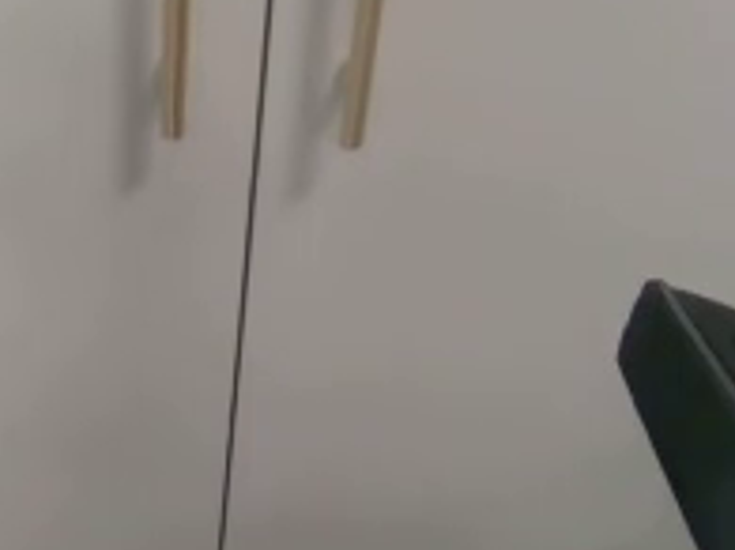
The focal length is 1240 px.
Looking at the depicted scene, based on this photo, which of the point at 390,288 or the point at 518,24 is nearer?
the point at 518,24

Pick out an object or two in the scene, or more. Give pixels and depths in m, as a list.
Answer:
- cupboard doors (280, 224): 0.615 m

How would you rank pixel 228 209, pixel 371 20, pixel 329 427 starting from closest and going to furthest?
pixel 371 20
pixel 228 209
pixel 329 427

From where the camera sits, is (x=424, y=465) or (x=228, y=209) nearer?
(x=228, y=209)

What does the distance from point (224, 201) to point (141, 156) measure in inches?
1.86

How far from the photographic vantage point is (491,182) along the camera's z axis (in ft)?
2.010

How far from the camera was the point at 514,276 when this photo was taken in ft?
2.122

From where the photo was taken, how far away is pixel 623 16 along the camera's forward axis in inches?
22.30

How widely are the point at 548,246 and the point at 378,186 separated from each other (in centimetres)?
9.1

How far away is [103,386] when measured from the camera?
67.2 cm

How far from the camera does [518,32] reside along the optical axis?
22.23 inches

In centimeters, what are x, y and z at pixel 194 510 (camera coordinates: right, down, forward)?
(-10.6, 14.4, 74.1)

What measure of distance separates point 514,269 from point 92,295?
0.214m

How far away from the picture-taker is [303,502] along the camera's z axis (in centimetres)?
74.1

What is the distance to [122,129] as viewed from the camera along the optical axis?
0.575 meters

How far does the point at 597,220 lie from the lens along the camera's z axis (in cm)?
63.0

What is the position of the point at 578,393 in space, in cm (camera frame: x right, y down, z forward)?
(11.0, 6.6, 70.1)

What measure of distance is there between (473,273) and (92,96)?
0.212 meters
